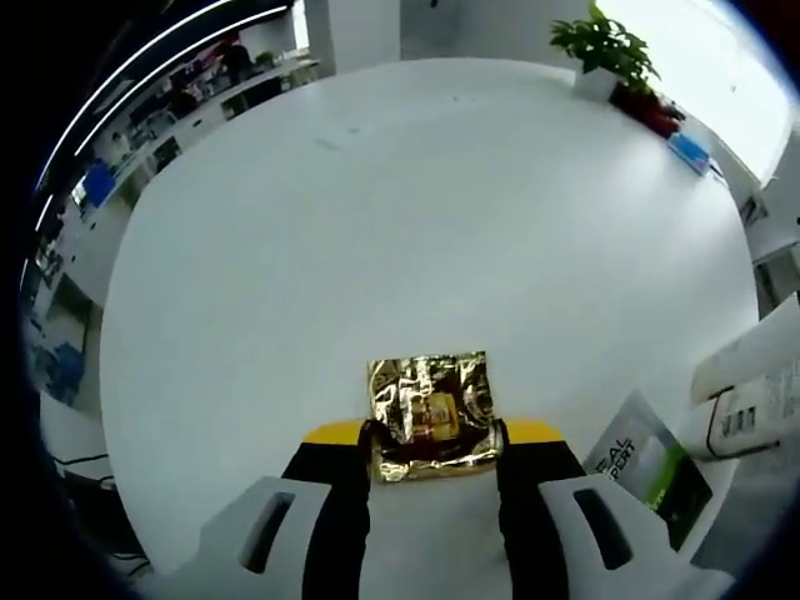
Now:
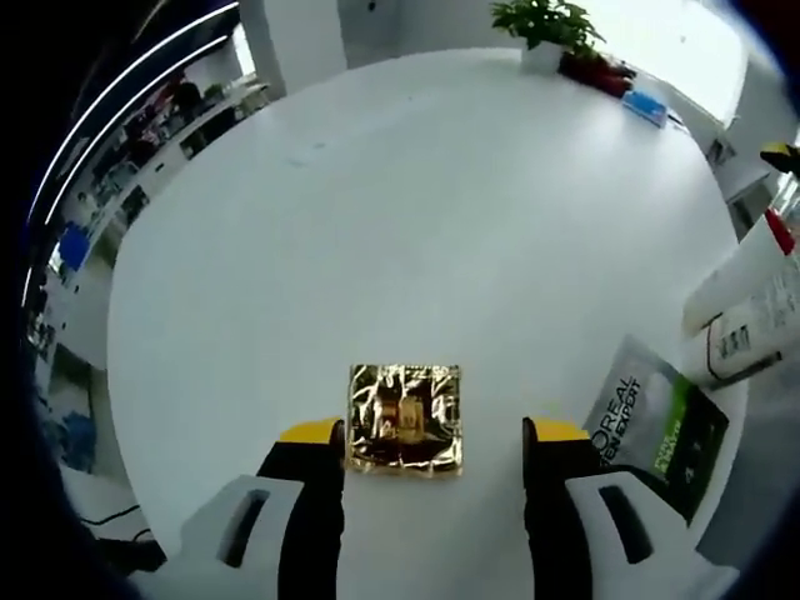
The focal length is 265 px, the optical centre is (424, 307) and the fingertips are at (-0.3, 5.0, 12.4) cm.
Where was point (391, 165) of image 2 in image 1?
[427, 164]
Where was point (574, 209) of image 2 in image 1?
[606, 246]
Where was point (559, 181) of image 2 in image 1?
[596, 214]
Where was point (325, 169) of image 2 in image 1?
[358, 156]
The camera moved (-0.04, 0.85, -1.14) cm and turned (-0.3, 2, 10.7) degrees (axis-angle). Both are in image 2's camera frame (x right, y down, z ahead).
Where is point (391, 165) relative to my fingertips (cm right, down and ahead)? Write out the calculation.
In image 1: (427, 164)
Lens distortion: too large to triangulate
Estimated depth ≈ 24.1 cm
Right of the camera ≈ -3.3 cm
Down from the camera ≈ -14.5 cm
Offset = (right, down, depth) - fingertips = (-3.3, -14.5, 24.1) - (-0.3, 5.0, 12.4) = (-3.0, -19.5, 11.7) cm
Is that point where the fingertips would close? no
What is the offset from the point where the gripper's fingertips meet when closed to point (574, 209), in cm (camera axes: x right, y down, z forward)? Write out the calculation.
In image 1: (606, 246)
Lens distortion: too large to triangulate
Estimated depth ≈ 19.7 cm
Right of the camera ≈ 13.4 cm
Down from the camera ≈ -8.7 cm
Offset = (right, down, depth) - fingertips = (13.4, -8.7, 19.7) - (-0.3, 5.0, 12.4) = (13.7, -13.7, 7.3) cm
Is that point where the fingertips would close? no
